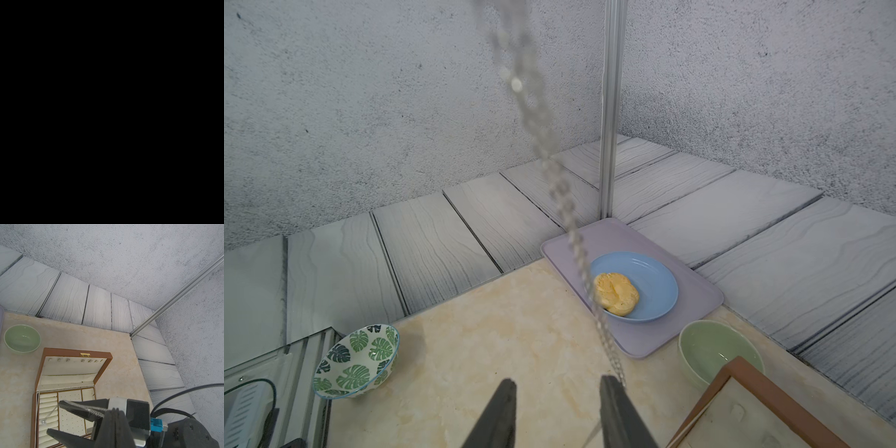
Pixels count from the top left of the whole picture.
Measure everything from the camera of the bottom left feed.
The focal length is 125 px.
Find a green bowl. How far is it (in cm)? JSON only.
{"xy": [22, 338], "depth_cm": 50.5}
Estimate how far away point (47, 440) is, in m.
0.38
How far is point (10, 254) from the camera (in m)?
0.41
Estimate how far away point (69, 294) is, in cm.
59.4
